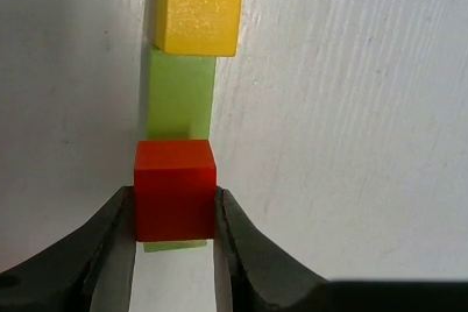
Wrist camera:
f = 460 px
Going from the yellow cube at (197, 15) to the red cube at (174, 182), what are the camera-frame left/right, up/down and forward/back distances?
left: 0.7 centimetres / down: 5.4 centimetres / back: 0.4 centimetres
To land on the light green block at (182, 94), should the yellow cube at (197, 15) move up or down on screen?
down
